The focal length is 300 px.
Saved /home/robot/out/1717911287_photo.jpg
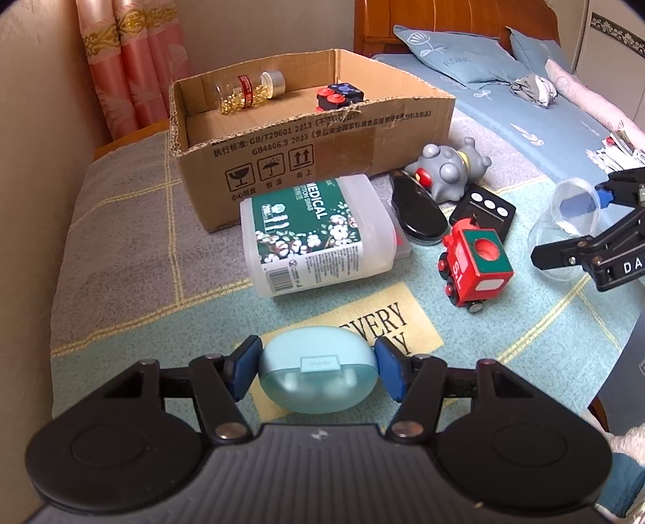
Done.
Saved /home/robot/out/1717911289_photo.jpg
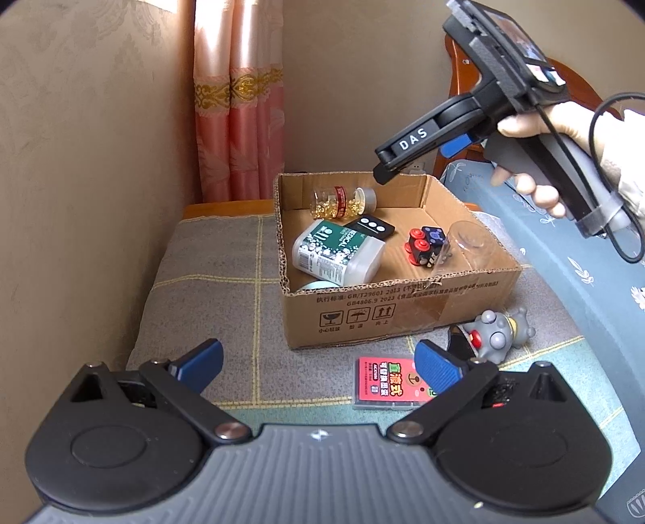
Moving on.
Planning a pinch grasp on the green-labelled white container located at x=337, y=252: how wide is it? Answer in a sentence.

A gripper closing on the green-labelled white container located at x=337, y=252 needs an opening of about 89 millimetres.

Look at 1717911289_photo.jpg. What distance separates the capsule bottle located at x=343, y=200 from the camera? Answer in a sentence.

From where the picture was taken, the capsule bottle located at x=343, y=200 is about 408 millimetres away.

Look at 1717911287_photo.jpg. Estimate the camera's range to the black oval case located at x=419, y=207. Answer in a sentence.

The black oval case located at x=419, y=207 appears at a camera distance of 231 millimetres.

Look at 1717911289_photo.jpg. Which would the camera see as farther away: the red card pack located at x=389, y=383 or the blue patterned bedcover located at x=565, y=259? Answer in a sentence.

Ranking the red card pack located at x=389, y=383 and the blue patterned bedcover located at x=565, y=259 by depth, the farther comes out as the blue patterned bedcover.

